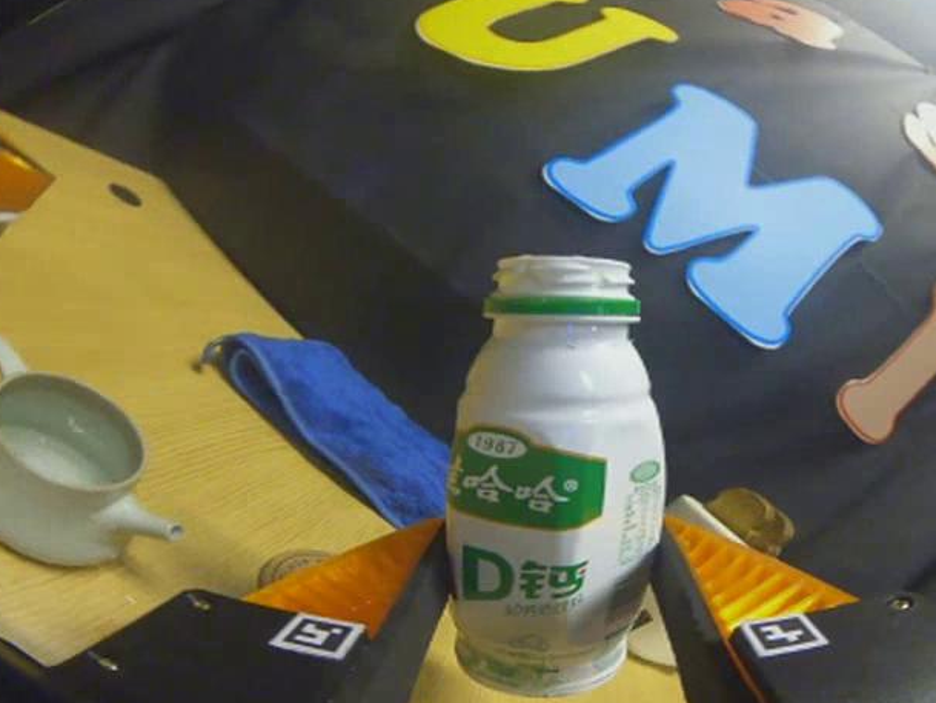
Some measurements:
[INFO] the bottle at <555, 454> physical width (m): 0.055
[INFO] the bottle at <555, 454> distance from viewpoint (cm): 10.1
